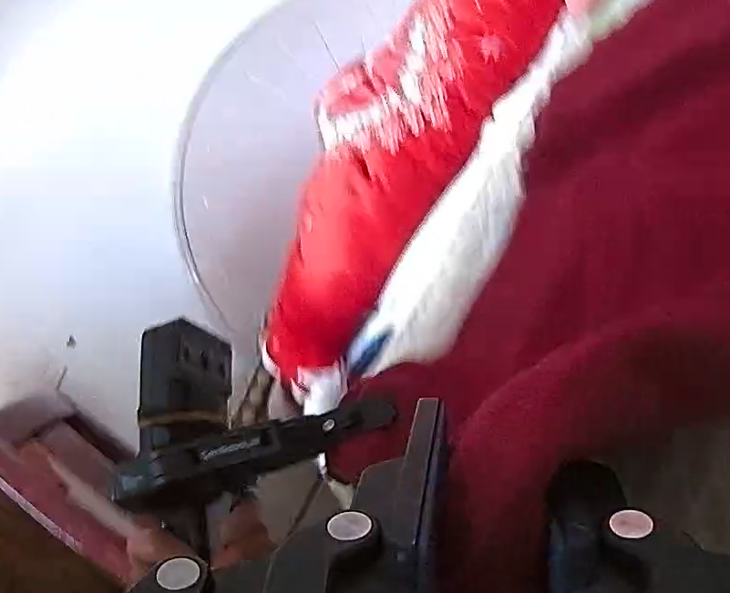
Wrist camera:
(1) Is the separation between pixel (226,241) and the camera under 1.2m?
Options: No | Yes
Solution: No
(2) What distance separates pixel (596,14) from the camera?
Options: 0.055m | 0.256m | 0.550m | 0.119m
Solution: 0.550m
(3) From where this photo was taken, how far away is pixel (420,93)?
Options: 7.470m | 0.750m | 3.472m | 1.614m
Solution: 0.750m
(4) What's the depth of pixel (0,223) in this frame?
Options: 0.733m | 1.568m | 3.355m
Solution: 1.568m
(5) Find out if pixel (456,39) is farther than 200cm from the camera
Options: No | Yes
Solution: No
